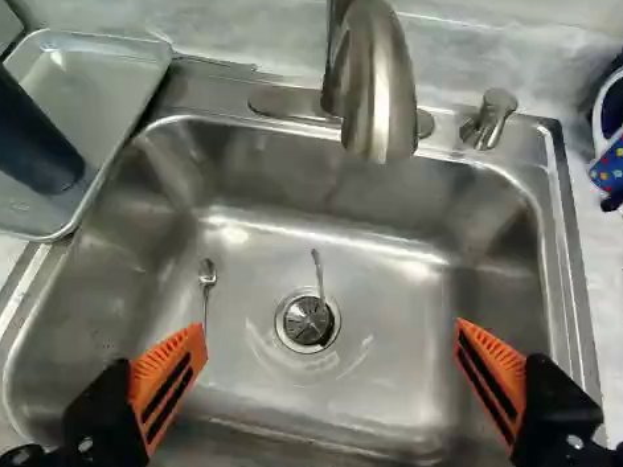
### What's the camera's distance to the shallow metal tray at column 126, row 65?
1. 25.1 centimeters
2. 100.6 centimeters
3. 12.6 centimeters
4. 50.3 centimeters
4. 50.3 centimeters

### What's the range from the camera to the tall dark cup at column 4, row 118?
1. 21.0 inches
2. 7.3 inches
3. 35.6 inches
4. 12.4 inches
4. 12.4 inches

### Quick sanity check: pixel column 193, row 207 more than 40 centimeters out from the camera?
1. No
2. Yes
2. Yes

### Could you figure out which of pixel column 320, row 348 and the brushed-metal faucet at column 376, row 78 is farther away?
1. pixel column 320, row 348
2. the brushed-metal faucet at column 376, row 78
1. pixel column 320, row 348

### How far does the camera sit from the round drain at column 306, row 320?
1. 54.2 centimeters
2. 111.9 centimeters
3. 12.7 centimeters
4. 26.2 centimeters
1. 54.2 centimeters

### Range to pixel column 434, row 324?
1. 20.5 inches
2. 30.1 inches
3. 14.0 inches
1. 20.5 inches

